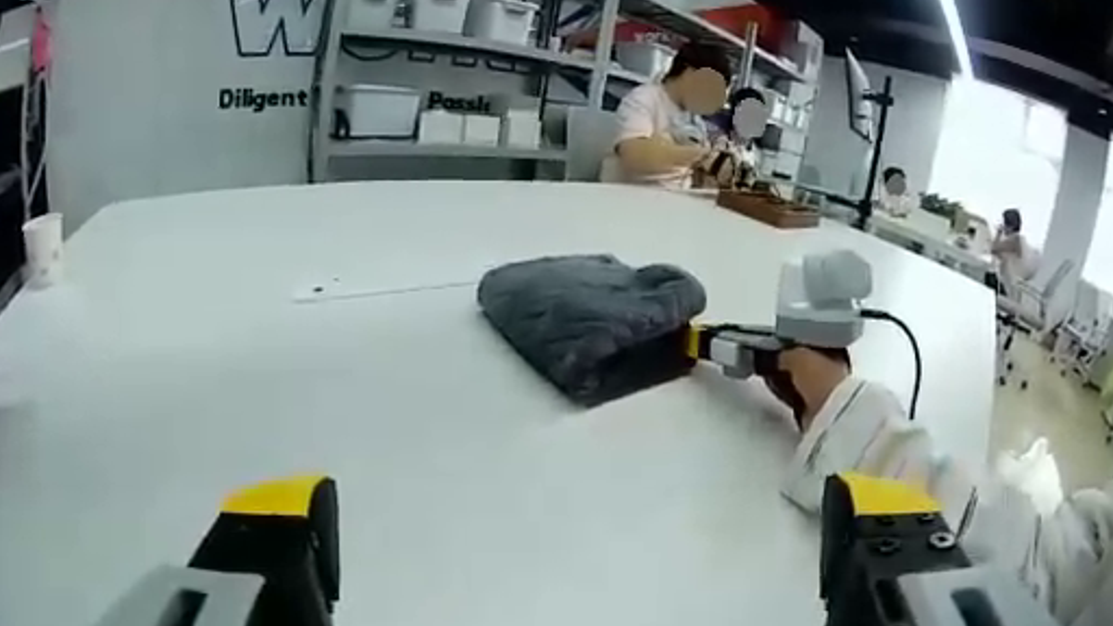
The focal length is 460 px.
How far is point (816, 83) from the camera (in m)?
4.568
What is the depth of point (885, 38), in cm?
397.4
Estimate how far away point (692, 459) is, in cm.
31.0
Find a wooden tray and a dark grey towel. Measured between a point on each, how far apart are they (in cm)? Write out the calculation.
Wooden tray: pixel (757, 205), depth: about 132.5 cm
Dark grey towel: pixel (598, 324), depth: about 36.8 cm
Difference across the image: about 60.2 cm
Depth difference = 132.5 - 36.8 = 95.7 cm
Total distance = sqrt(difference across the image^2 + depth difference^2) = sqrt(60.2^2 + 95.7^2) = 113.1 cm
